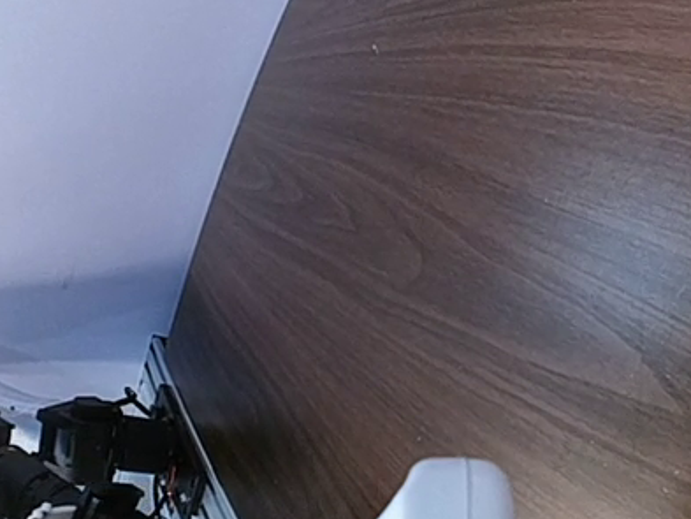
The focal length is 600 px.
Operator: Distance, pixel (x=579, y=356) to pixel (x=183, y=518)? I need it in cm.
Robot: ~47.5 centimeters
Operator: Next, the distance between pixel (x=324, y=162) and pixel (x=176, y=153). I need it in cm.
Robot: Roughly 32.6 centimeters.
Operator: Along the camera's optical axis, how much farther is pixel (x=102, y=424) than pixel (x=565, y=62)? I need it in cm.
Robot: Around 26.6 centimeters, I think.
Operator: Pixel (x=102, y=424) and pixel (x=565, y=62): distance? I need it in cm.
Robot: Looks like 52.3 centimeters.
